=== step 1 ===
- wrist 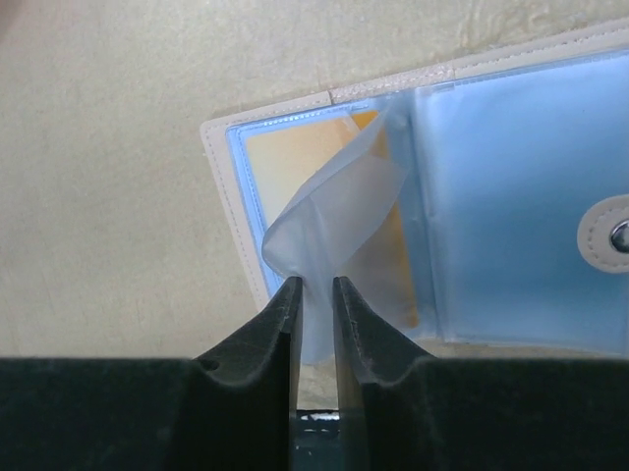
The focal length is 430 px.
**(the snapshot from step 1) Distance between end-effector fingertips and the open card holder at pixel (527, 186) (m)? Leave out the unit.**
0.078

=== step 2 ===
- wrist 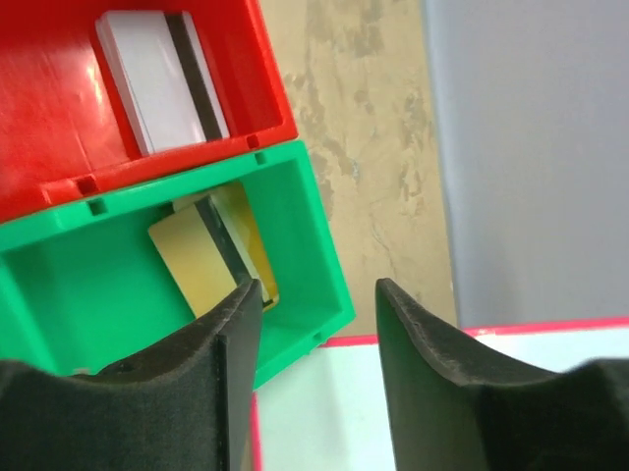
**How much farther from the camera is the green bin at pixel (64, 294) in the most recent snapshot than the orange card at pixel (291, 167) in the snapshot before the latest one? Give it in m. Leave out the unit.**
0.065

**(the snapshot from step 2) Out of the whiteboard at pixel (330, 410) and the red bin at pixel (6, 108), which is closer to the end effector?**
whiteboard

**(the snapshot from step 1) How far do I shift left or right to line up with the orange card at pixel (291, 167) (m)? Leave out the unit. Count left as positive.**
0.011

